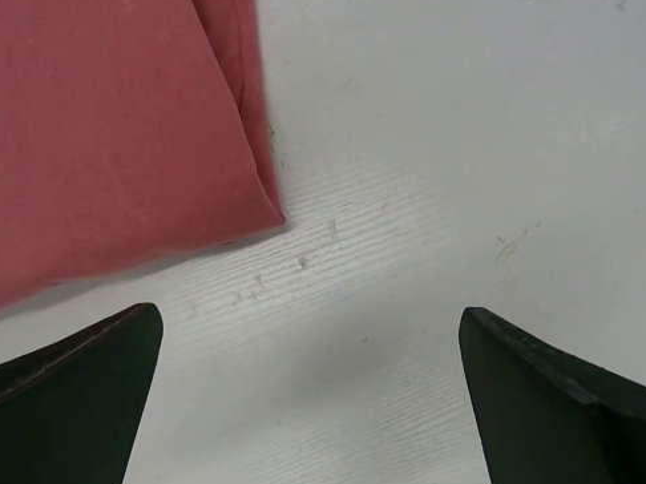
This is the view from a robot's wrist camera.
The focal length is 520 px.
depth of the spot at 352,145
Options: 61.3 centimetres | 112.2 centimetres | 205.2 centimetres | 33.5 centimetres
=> 33.5 centimetres
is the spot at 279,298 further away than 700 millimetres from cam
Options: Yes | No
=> No
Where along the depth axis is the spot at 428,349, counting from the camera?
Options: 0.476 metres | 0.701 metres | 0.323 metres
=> 0.323 metres
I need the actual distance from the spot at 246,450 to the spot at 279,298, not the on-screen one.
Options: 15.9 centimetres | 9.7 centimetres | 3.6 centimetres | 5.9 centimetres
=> 9.7 centimetres
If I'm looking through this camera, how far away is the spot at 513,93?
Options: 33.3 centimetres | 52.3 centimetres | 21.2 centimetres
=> 33.3 centimetres
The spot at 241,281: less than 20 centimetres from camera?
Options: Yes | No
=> No
